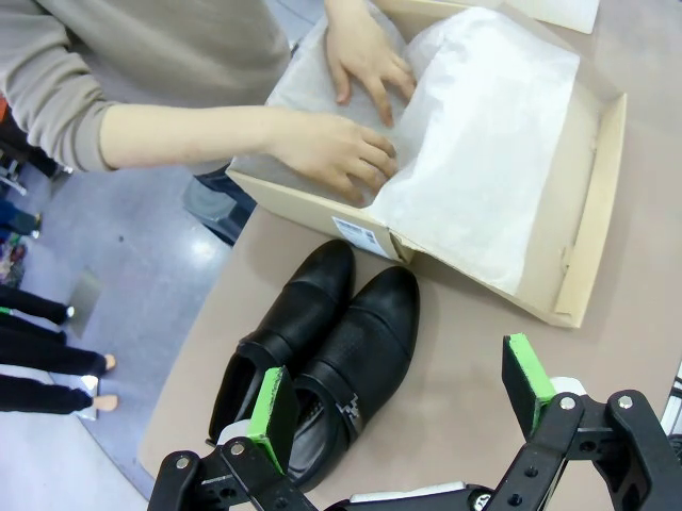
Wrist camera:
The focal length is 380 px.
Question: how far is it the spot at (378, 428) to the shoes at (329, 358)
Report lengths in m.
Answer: 0.106 meters

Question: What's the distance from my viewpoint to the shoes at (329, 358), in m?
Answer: 0.376 meters

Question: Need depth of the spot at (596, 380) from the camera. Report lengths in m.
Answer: 0.347 meters

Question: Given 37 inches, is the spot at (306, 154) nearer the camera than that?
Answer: yes

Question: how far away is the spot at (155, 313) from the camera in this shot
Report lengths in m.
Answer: 1.679 meters

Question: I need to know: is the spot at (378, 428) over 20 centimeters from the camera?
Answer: yes

